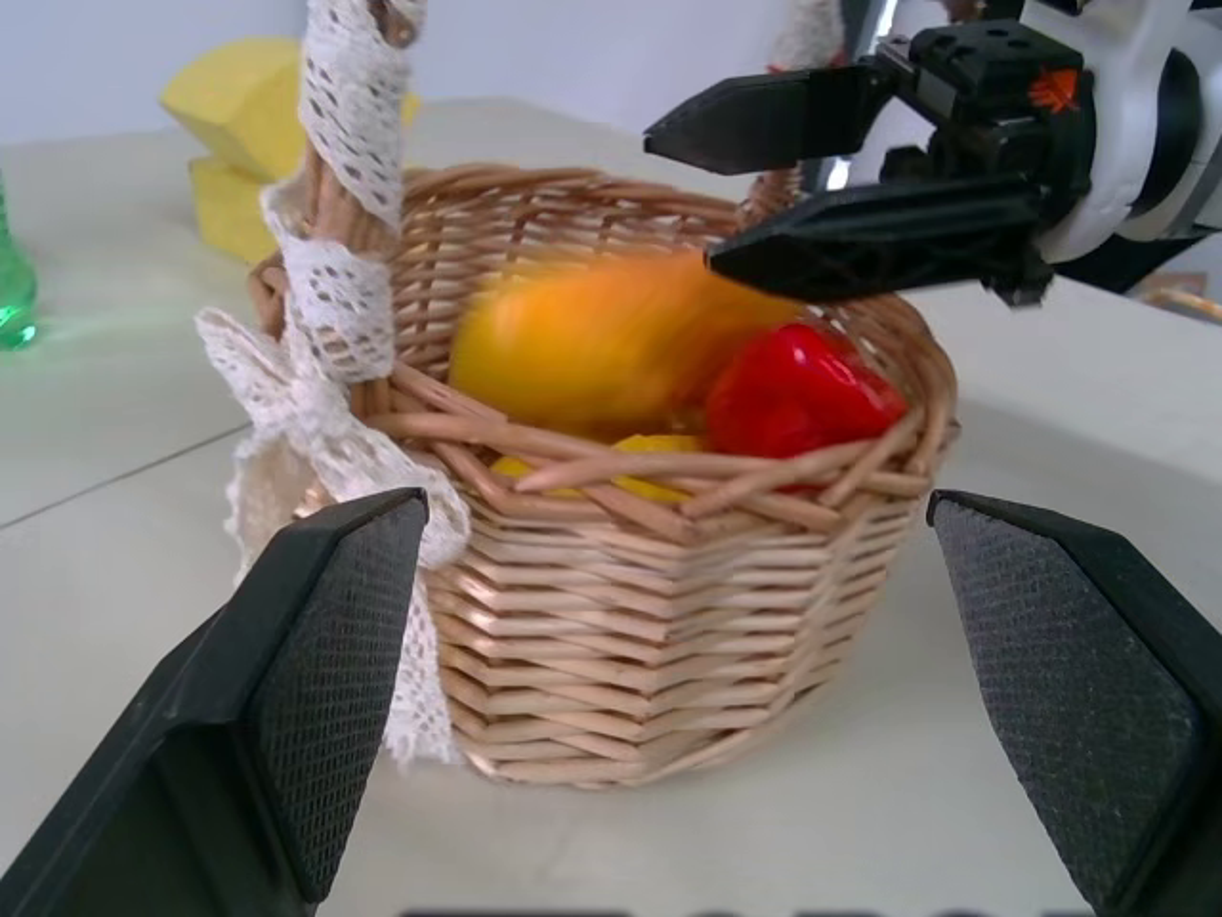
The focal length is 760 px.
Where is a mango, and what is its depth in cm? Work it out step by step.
Pixel: (610, 342)
Endpoints: (456, 338), (737, 349)
Size in pixels = sqrt((737 - 456)^2 + (349 - 338)^2) = 281 px
Real size: about 8.3 cm
Depth = focal length * real size / size in pixels = 760 * 8.3 / 281 = 22.4 cm
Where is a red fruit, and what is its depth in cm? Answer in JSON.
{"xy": [799, 394], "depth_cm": 19.6}
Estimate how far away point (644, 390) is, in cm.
22.0
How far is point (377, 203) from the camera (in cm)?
13.3
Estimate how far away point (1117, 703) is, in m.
0.066
